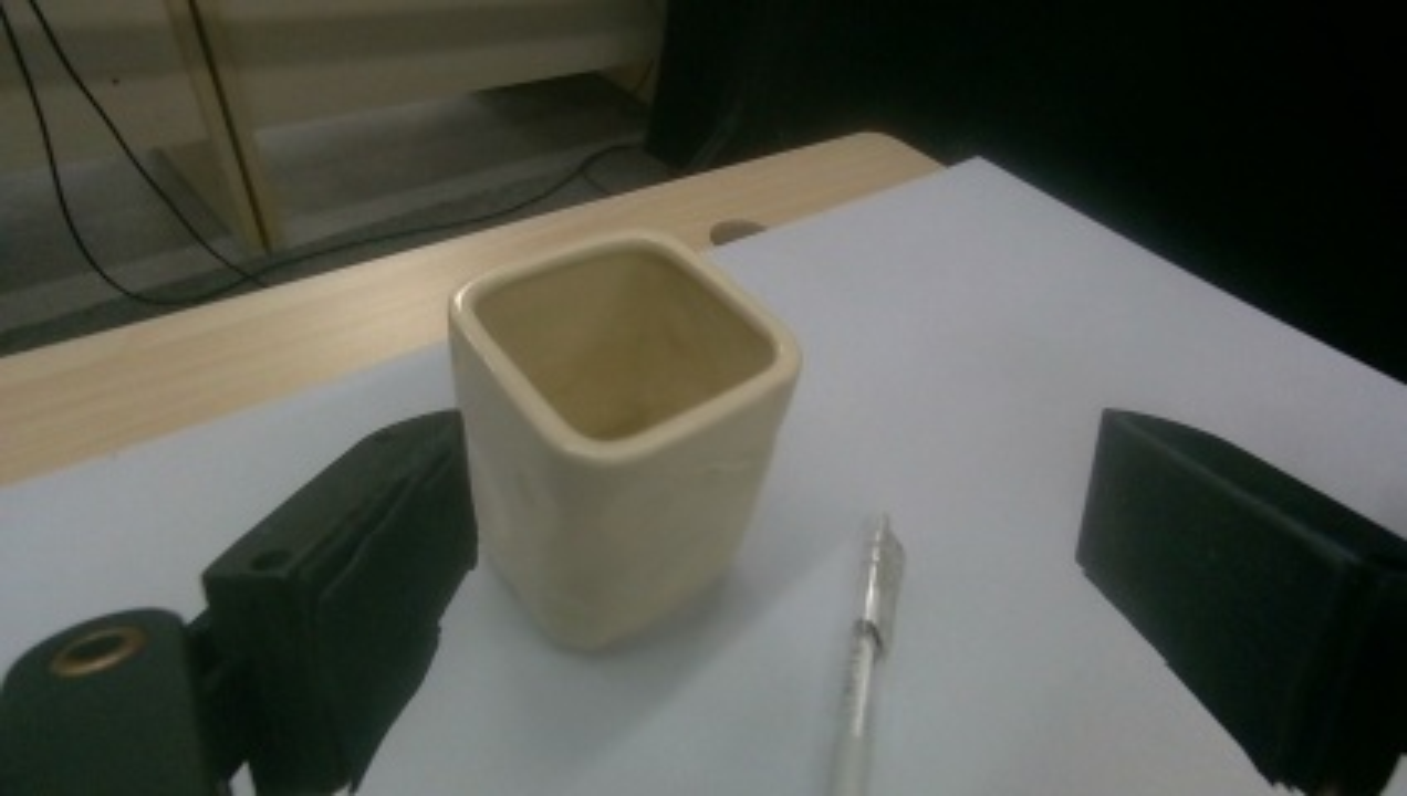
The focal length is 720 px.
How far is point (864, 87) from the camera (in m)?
1.072
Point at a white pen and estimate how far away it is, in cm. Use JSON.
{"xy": [871, 638], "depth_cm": 25.6}
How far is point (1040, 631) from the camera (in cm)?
27.9
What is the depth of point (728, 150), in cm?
145.4
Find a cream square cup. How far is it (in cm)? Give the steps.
Position in the image: (628, 366)
Opposite edges: (606, 240), (666, 613)
Apparent span = sqrt((666 - 606)^2 + (613 - 240)^2) = 378 px
True span: about 12.6 cm
Depth = focal length * true span / apparent span = 720 * 12.6 / 378 = 24.0 cm
